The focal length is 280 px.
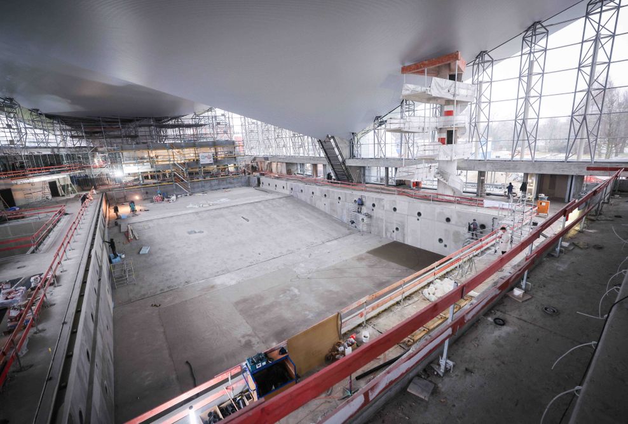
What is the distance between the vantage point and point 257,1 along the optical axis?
809 cm

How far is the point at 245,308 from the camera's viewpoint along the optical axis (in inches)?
404

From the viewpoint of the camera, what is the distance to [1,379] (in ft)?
10.8

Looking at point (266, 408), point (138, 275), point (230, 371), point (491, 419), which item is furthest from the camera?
point (138, 275)

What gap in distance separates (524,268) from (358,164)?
20838mm

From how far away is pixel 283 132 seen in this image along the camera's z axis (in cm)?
3628

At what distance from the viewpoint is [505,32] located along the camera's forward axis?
13.6m

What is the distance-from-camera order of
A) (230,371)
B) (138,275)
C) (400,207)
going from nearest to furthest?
1. (230,371)
2. (138,275)
3. (400,207)

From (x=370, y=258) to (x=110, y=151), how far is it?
89.2ft

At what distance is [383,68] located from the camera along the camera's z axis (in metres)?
14.4

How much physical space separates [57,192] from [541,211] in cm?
2957

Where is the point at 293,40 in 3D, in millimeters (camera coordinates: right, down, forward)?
(-764, -6533, 10680)

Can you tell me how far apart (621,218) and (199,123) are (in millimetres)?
41571

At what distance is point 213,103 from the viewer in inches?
733

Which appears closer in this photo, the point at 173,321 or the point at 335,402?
the point at 335,402

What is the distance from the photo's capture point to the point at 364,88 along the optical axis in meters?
16.4

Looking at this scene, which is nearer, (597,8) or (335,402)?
(335,402)

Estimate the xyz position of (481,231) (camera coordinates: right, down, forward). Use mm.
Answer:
(7635, 913, 12766)

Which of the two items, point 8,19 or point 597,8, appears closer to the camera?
point 8,19

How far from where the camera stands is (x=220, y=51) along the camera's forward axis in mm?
11234

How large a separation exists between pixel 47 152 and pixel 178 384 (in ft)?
88.6

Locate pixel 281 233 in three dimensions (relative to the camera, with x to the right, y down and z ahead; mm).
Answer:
(-2082, 1395, 17812)

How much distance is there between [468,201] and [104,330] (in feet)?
50.5
